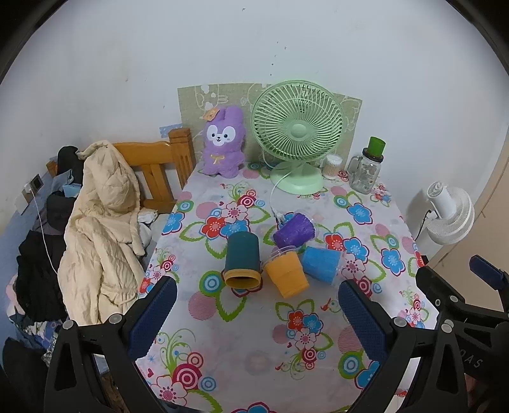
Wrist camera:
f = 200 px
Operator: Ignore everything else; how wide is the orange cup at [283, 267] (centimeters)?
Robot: 6.0
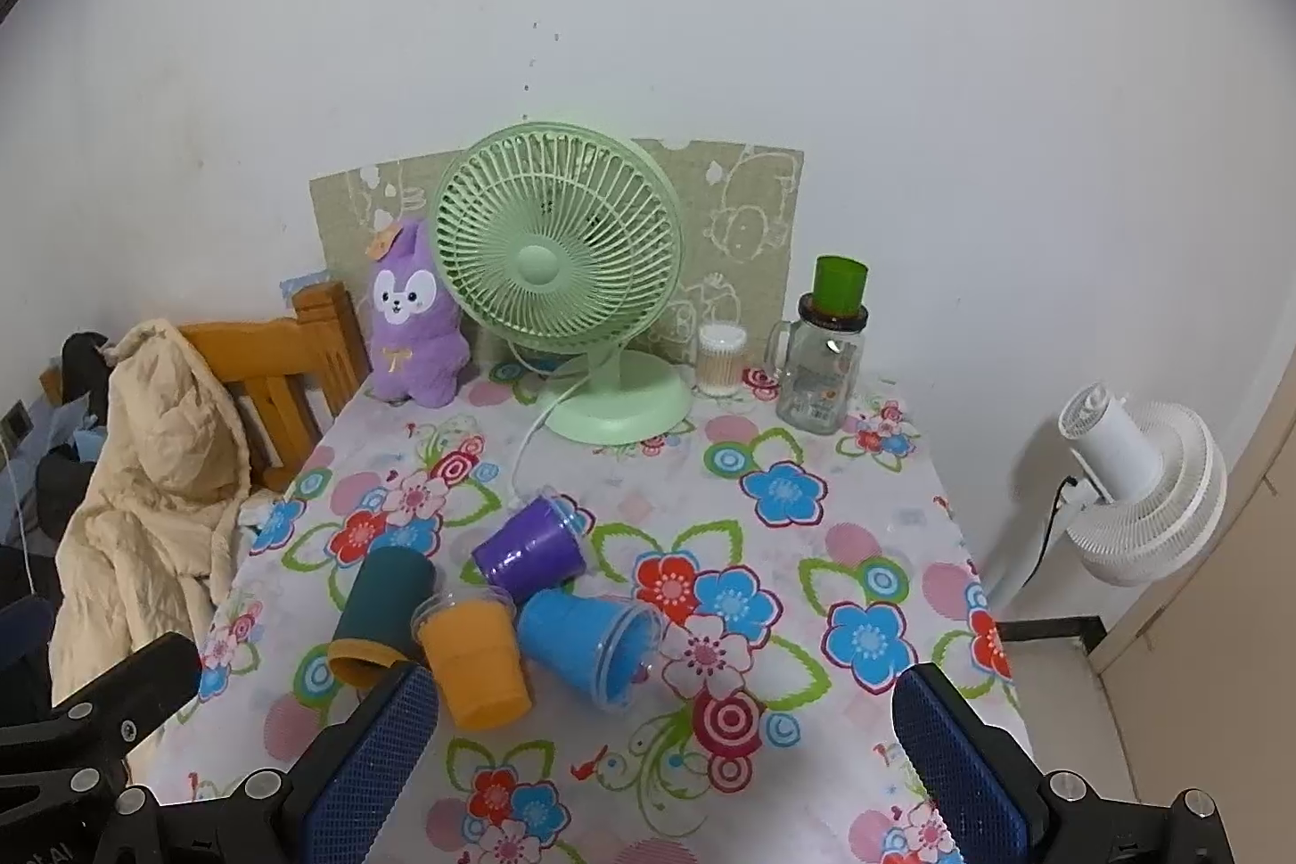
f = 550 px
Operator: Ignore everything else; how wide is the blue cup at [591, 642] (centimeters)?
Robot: 6.1
